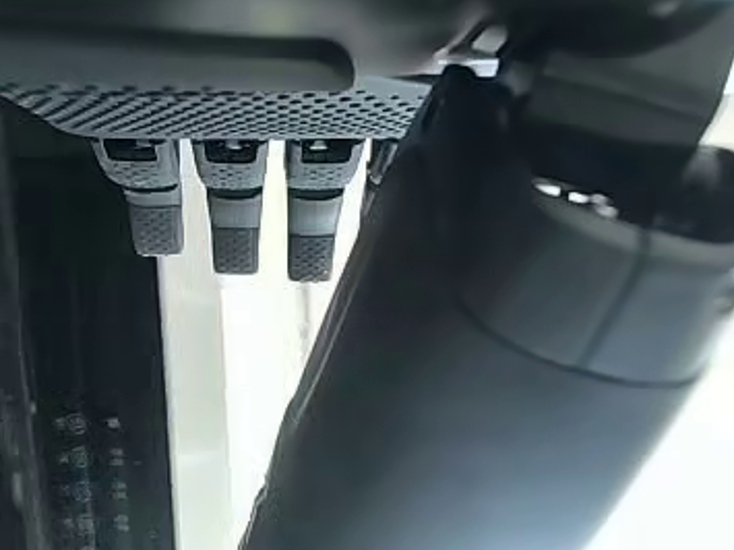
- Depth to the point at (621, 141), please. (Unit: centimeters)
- 6.0 cm
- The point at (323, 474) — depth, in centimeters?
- 7.7 cm
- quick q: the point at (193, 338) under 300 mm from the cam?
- no
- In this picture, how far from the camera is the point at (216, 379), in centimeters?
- 40.0 cm
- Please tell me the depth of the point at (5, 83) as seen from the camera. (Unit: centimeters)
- 6.2 cm
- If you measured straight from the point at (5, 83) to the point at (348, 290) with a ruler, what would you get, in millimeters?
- 44 mm
